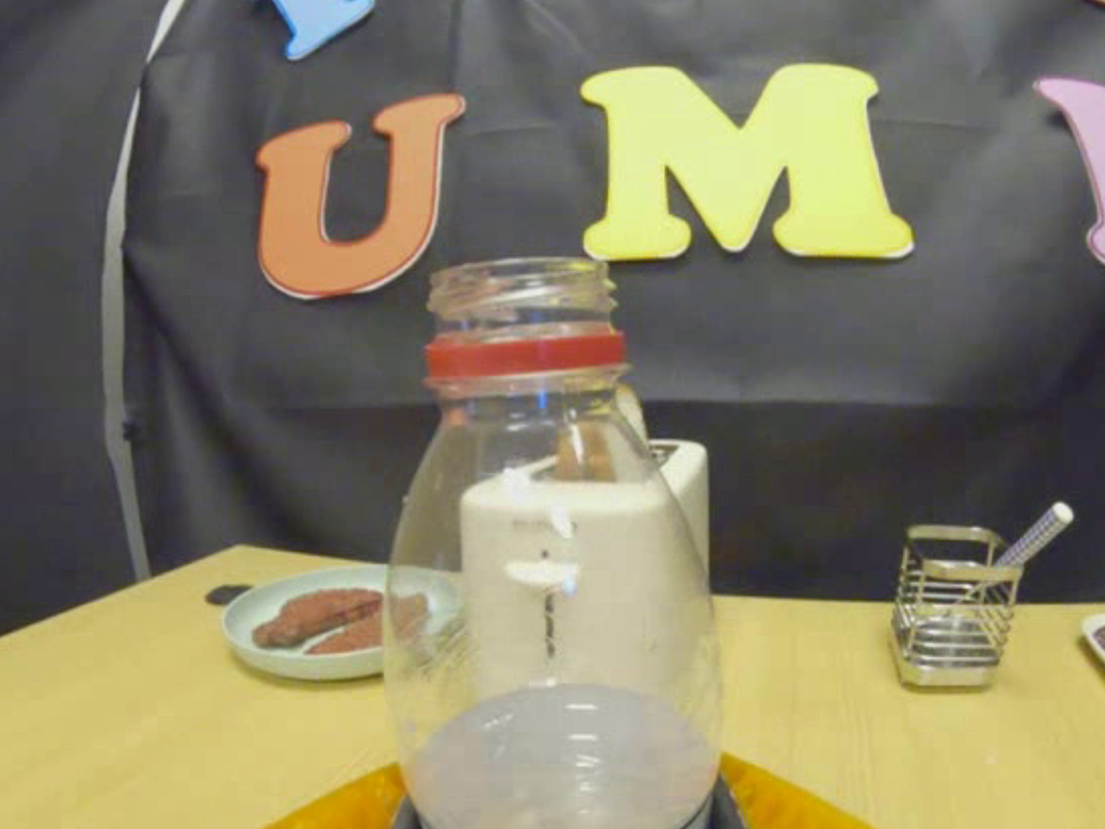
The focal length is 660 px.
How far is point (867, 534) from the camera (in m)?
0.63
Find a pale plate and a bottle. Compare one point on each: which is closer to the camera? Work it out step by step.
Pale plate: at (253, 607), depth ~ 55.9 cm
Bottle: at (550, 648), depth ~ 10.3 cm
Depths: 10.3 < 55.9
Answer: bottle
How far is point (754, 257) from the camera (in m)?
0.61
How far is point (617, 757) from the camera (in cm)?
10.5
